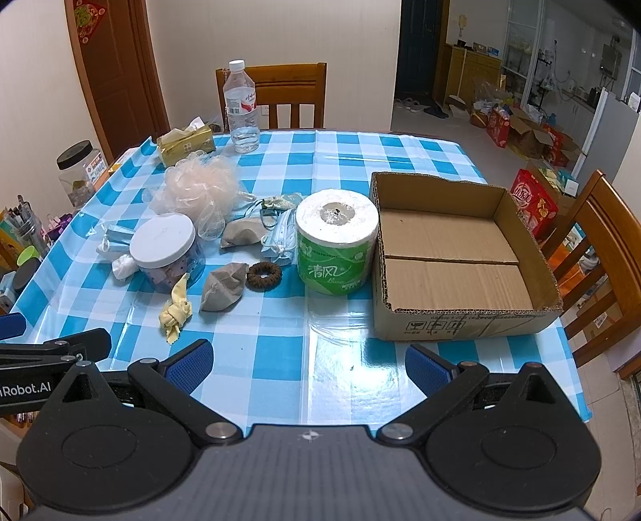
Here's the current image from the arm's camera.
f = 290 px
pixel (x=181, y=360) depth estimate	10.4 centimeters
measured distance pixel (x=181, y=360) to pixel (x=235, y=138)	64.4 centimeters
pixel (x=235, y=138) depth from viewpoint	63.0 centimeters
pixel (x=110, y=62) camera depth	140.5 centimeters
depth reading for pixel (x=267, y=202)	48.9 centimeters
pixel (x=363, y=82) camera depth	184.0 centimeters
